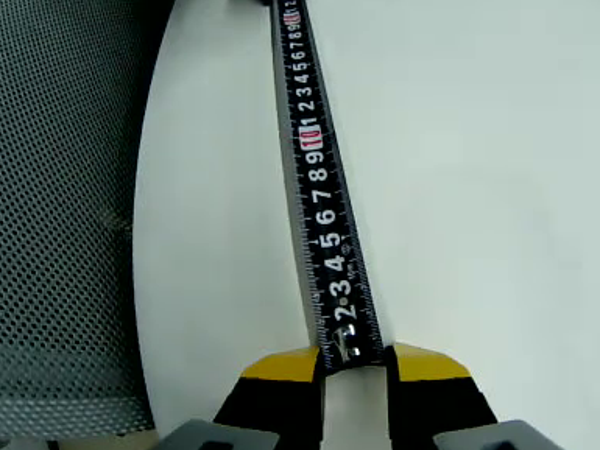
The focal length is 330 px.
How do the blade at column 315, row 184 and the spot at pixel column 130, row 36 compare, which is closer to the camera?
blade at column 315, row 184

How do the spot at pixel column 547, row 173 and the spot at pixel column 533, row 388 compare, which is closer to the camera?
spot at pixel column 533, row 388

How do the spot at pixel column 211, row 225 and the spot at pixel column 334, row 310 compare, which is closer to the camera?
spot at pixel column 334, row 310

